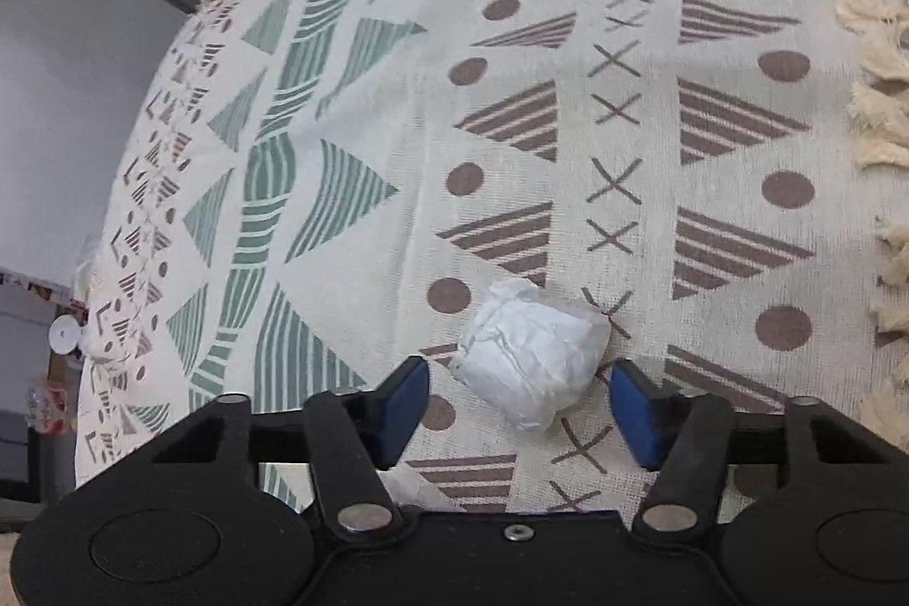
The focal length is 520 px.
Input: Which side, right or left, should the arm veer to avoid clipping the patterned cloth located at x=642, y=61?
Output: left
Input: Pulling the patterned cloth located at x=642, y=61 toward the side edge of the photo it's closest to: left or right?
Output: right
